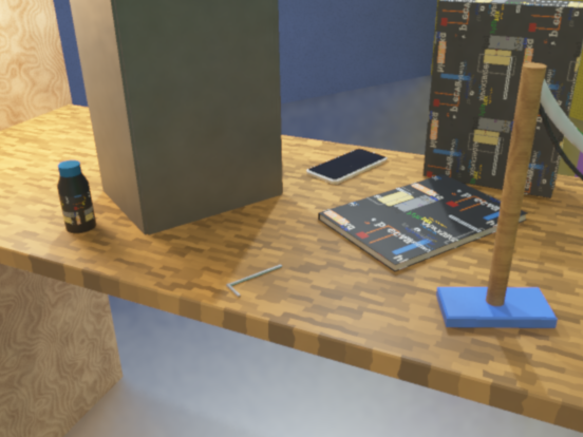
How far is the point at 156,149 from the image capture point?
2.616 ft

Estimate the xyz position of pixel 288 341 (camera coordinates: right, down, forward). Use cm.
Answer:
(-0.3, 13.6, 66.5)

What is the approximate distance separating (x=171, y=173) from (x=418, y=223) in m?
0.35

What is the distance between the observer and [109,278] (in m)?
0.75

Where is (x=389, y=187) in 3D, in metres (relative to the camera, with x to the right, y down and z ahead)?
(0.157, -0.050, 0.969)

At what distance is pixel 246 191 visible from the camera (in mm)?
908

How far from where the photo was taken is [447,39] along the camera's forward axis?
0.89 metres

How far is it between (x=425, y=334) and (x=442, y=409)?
114.2 centimetres

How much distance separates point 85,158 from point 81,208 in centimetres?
29.4

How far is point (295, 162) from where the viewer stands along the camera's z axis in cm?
106.9

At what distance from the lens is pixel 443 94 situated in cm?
93.0

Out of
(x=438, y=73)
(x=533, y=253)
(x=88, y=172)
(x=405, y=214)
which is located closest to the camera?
(x=533, y=253)

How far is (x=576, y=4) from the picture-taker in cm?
81.5

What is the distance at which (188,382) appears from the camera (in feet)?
5.84

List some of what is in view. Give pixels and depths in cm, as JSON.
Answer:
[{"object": "bottle", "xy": [75, 197], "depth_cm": 82.4}, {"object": "box", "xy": [490, 83], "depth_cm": 89.1}, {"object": "book", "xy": [416, 221], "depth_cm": 84.2}, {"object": "phone", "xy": [346, 166], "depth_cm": 102.7}]

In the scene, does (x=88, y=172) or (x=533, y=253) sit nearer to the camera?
(x=533, y=253)

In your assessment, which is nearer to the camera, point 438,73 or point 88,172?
point 438,73

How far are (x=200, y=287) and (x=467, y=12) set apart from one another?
1.786 feet
